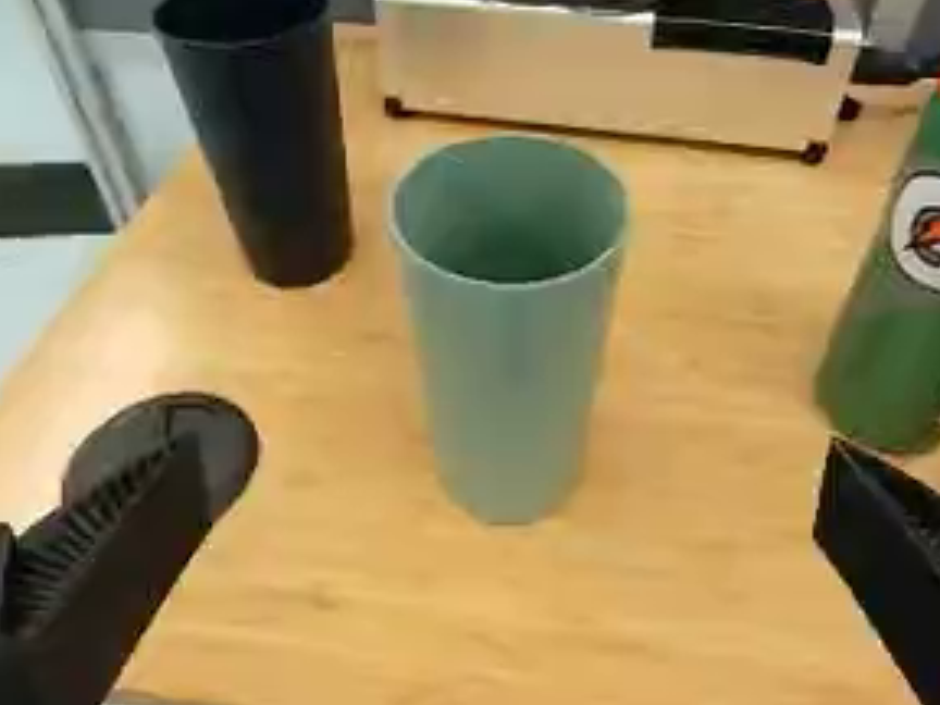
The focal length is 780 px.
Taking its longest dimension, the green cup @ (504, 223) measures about 176 millimeters.
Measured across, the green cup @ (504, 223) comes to 69 millimeters.
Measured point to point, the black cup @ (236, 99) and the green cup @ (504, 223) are 157 millimeters apart.
